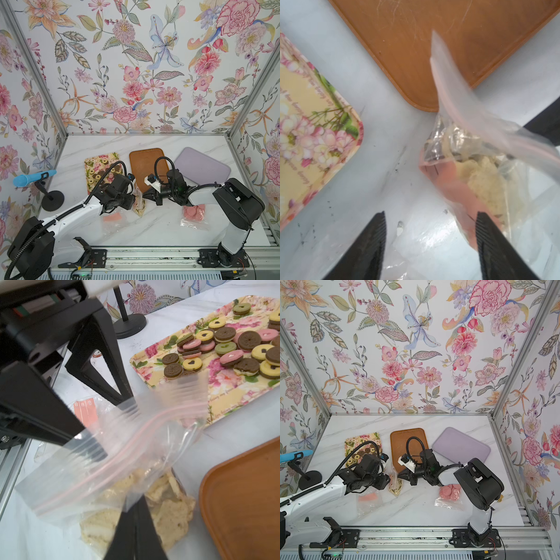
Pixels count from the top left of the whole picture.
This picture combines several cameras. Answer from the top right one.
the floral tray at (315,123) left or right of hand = left
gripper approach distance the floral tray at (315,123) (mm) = 77
